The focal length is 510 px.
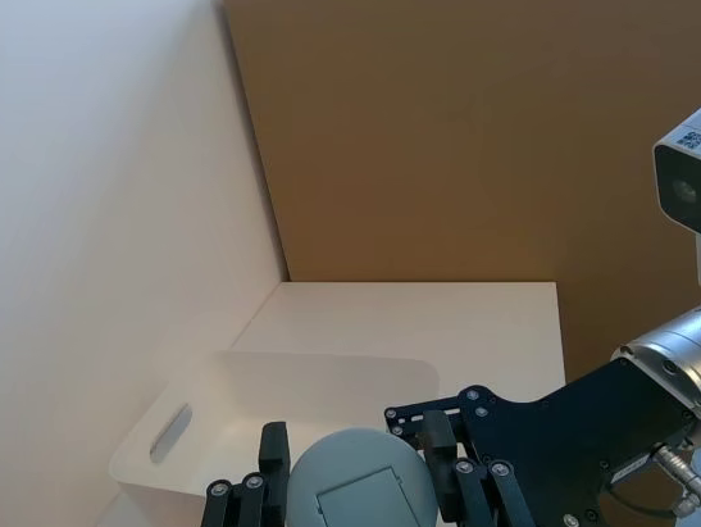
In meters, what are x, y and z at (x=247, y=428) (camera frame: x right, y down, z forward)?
(-0.129, 0.208, 0.629)

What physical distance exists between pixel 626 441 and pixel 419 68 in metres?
0.603

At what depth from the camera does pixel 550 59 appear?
2.169 feet

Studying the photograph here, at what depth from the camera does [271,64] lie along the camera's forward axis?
0.769 meters

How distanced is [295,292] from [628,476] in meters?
0.739

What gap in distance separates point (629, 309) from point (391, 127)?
1.548ft

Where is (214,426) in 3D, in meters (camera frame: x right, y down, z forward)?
(-0.168, 0.201, 0.615)

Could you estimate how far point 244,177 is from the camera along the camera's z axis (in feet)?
2.755

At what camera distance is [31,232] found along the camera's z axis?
0.474m

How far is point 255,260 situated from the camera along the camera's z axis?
0.884 meters

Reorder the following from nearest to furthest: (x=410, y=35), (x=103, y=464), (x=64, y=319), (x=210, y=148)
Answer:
1. (x=64, y=319)
2. (x=103, y=464)
3. (x=410, y=35)
4. (x=210, y=148)

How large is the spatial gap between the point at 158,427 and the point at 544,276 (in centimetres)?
61.1

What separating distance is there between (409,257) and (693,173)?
693mm

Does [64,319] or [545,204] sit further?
[545,204]

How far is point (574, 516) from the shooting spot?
0.201 meters

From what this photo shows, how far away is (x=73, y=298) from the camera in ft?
1.708

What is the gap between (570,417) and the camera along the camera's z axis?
0.764 feet

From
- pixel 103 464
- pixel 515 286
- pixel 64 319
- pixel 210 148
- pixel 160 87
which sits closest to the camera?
pixel 64 319

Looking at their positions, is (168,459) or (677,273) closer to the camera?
(168,459)

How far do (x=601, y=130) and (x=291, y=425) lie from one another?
0.561 metres

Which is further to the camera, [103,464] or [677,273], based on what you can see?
[677,273]

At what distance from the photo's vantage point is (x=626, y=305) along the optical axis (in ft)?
2.637

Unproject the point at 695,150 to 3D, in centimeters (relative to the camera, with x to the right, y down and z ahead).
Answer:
(11.6, -3.8, 17.3)
